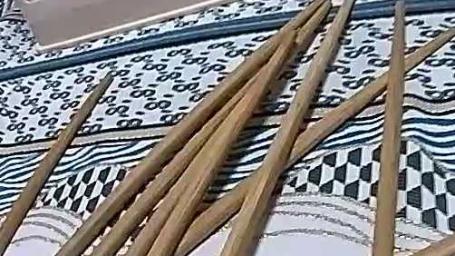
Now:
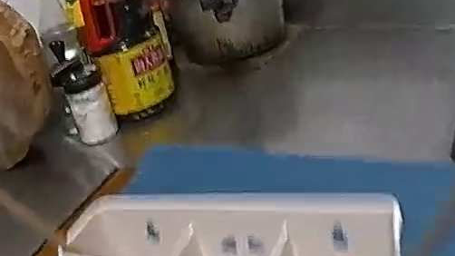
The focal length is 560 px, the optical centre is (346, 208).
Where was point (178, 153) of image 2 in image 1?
out of view
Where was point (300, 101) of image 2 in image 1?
out of view
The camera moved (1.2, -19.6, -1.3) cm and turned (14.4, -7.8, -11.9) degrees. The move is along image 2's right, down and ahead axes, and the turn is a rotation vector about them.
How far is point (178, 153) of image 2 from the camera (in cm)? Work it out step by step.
Match in image 1: out of view, so can't triangulate
Depth ≈ 64.3 cm
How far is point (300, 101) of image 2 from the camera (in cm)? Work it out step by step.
Match in image 1: out of view, so can't triangulate
Depth ≈ 79.3 cm
